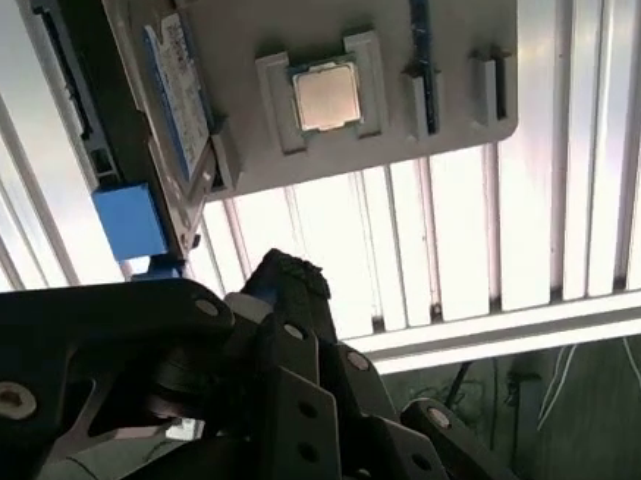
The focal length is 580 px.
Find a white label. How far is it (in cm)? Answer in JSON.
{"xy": [170, 53], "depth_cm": 24.7}
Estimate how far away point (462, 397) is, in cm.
147.3
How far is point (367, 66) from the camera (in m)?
0.307
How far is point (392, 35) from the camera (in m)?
0.306
